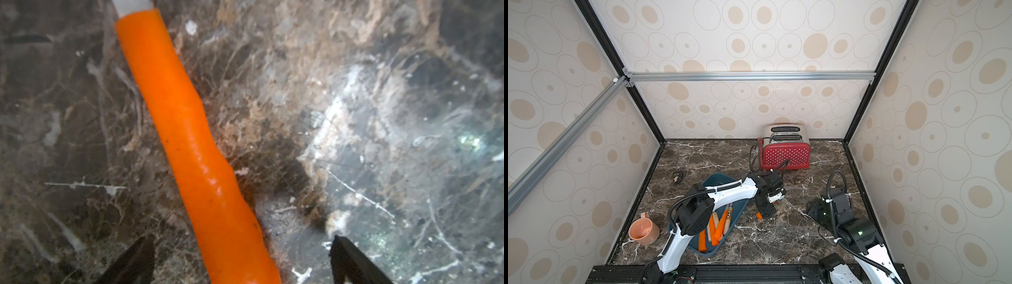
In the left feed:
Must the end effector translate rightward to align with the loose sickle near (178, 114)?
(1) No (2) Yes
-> (1) No
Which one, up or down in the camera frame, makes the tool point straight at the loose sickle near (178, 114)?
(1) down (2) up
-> (2) up
